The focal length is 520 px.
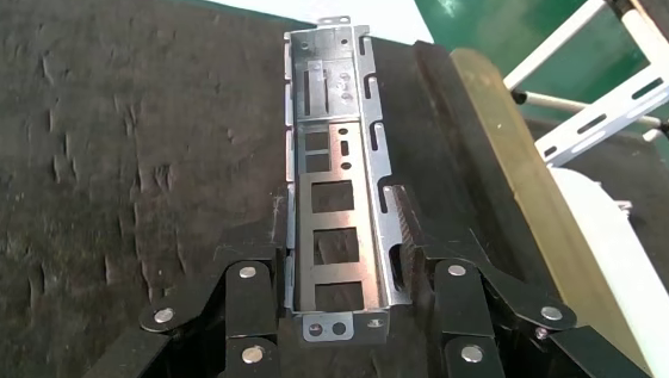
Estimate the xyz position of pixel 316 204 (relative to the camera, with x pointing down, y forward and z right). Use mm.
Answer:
(5, 172, -6)

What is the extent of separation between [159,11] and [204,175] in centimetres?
8.9

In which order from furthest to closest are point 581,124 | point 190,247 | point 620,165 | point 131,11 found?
point 620,165 > point 581,124 > point 131,11 > point 190,247

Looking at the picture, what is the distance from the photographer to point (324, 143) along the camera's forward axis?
0.187 meters

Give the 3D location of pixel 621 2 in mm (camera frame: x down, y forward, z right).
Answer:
(-313, 900, 483)

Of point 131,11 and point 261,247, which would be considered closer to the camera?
point 261,247

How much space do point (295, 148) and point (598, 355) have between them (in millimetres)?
119

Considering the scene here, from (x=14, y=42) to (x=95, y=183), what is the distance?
0.066 metres

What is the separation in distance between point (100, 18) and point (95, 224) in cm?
9.8

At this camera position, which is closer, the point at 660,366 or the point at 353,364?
the point at 353,364

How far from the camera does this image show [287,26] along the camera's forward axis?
0.909 ft

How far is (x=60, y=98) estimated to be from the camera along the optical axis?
185 mm

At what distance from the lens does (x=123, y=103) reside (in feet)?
0.650

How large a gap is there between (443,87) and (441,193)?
76 millimetres

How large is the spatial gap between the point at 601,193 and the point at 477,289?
356 millimetres

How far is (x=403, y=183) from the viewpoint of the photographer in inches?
10.15

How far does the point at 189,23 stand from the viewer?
9.45 inches

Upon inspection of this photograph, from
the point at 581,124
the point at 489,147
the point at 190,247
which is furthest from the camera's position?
the point at 581,124

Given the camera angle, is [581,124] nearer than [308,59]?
No

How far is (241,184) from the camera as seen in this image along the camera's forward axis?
0.677 feet

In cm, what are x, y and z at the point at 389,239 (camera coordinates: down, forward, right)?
(1.5, 15.5, 1.6)

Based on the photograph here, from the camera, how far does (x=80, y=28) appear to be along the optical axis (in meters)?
0.207

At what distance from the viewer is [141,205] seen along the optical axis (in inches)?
7.05
